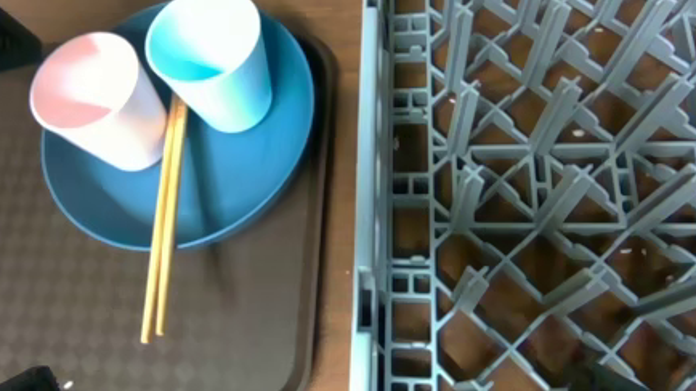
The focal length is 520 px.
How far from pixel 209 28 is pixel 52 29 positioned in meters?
0.21

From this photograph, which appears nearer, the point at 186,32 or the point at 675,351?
the point at 675,351

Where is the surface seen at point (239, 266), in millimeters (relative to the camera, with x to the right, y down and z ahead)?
(-77, 50, 360)

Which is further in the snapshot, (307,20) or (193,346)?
(307,20)

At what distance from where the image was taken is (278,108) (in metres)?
0.40

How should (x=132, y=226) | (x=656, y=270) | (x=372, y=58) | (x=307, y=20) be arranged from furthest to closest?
(x=307, y=20)
(x=132, y=226)
(x=656, y=270)
(x=372, y=58)

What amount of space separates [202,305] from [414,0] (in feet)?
0.95

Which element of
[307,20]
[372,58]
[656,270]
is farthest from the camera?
[307,20]

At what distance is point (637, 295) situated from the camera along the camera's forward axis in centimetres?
33.1

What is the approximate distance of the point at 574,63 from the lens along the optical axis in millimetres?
386

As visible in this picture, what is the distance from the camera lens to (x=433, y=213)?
0.35 meters

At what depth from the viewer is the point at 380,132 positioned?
30.3cm

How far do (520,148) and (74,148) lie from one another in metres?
0.32

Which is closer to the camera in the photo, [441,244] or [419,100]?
[441,244]

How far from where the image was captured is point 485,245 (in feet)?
1.09

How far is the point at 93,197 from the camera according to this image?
0.37 m

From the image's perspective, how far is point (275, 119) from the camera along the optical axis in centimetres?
39.7

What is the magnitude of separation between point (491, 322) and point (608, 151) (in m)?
0.14

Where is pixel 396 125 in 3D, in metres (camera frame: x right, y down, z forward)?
(0.035, -0.051, 0.388)

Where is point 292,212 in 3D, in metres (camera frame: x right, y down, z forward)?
(-0.040, 0.012, 0.371)

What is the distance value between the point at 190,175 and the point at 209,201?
0.03 meters

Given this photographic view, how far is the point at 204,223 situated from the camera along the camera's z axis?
1.214ft

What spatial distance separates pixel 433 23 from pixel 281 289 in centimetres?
23.4
